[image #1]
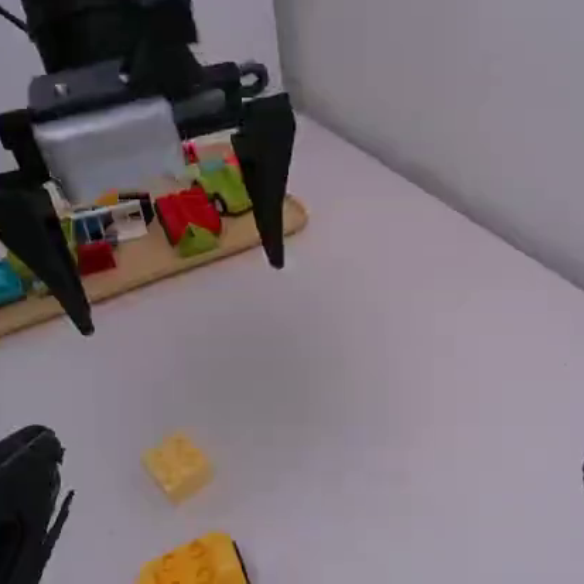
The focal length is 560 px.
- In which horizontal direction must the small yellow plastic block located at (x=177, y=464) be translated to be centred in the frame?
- right
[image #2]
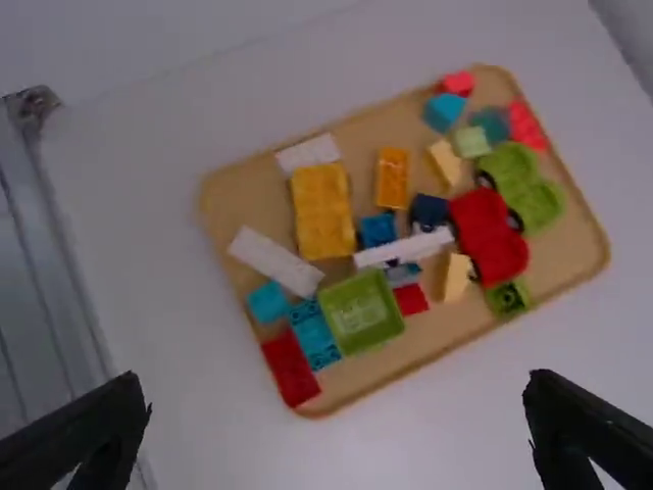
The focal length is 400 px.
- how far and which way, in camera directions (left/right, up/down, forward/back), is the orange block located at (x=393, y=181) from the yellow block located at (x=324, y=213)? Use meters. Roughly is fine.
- 0.07 metres to the right, 0.03 metres up, 0.02 metres forward
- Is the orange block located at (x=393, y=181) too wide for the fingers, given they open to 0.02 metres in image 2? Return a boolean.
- true
